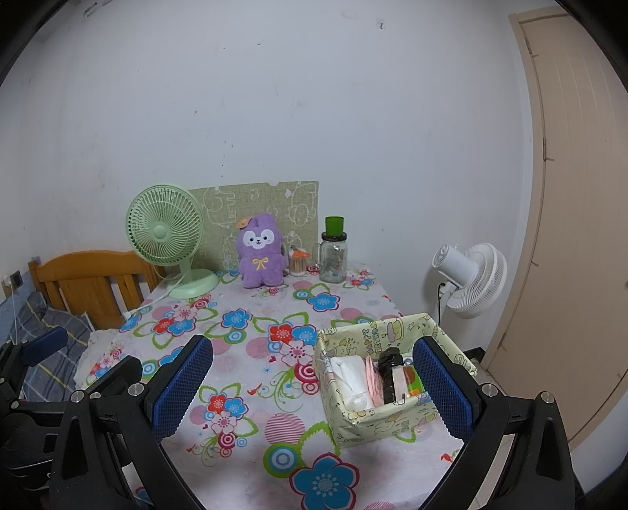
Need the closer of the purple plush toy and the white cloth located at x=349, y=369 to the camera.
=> the white cloth
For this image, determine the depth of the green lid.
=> 650 millimeters
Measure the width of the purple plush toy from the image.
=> 126 millimeters
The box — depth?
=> 367 millimeters
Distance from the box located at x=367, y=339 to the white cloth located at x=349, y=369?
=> 96 millimeters
